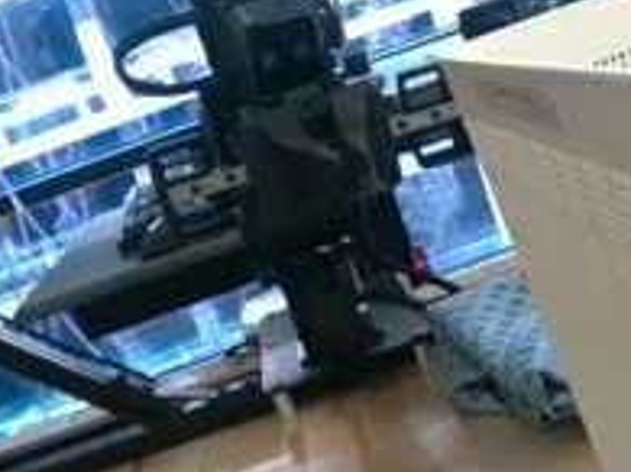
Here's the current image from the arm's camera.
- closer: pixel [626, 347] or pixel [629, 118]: pixel [629, 118]
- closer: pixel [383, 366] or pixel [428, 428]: pixel [428, 428]
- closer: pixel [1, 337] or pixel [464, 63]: pixel [464, 63]
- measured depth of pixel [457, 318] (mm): 670
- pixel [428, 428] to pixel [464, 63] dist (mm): 308
